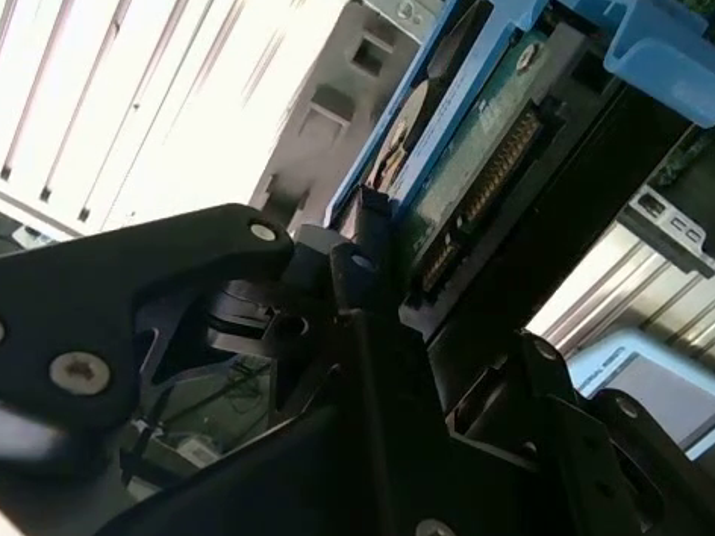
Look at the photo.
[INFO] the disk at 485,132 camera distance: 13 cm
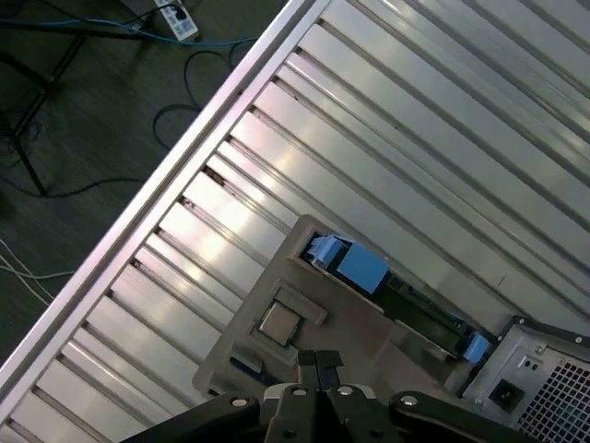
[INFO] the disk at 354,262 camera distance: 22 cm
